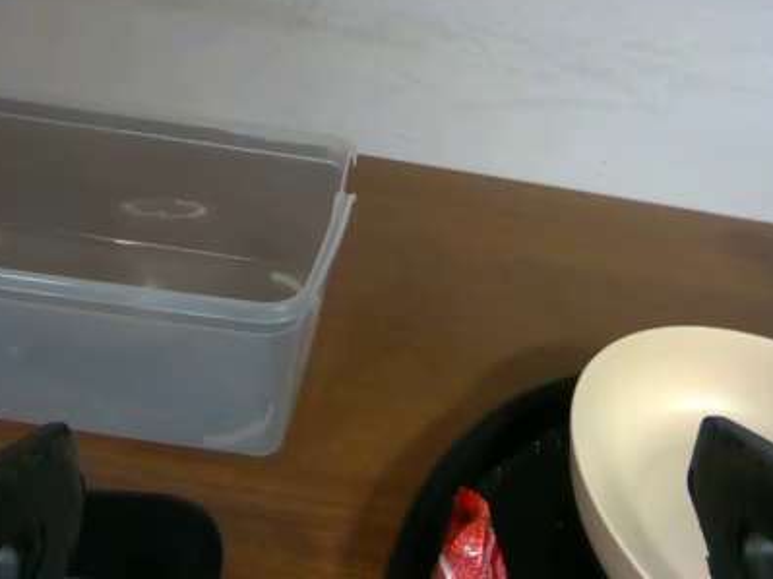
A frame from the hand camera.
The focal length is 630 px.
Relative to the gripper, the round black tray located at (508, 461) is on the right.
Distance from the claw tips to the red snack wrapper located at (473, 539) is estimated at 17 cm.
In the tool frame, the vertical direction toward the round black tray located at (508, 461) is down.
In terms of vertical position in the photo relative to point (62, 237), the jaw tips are further down.
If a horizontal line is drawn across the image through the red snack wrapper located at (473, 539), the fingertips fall above it.
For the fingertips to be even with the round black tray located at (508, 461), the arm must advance 16 cm.
